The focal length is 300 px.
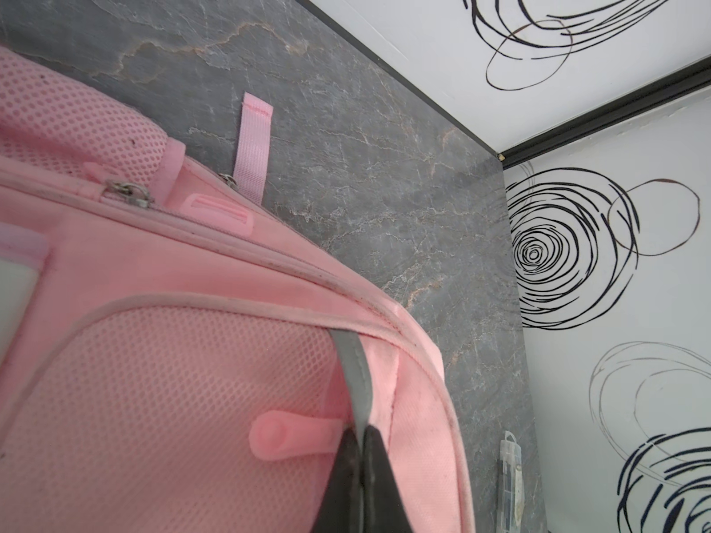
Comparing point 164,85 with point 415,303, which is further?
point 415,303

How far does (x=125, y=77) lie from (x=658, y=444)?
79.5 centimetres

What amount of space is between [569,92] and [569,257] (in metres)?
0.284

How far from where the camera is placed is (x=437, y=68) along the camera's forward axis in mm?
464

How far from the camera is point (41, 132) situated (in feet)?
0.443

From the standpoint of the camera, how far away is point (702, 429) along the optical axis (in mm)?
430

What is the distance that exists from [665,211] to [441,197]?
1.283ft

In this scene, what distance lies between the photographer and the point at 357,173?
1.125 ft

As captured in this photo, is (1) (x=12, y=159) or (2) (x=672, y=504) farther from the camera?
(2) (x=672, y=504)

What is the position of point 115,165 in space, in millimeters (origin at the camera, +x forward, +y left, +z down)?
(152, 120, -47)

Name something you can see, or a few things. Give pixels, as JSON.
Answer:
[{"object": "grey strip", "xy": [350, 369]}]

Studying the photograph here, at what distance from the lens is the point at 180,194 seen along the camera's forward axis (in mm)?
174

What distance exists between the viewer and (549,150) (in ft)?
2.075

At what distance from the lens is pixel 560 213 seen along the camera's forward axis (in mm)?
608

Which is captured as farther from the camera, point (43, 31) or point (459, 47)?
point (459, 47)

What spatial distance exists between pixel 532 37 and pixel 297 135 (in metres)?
0.383

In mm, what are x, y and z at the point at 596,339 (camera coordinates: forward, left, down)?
(538, -447, 127)

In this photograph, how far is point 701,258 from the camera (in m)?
0.453
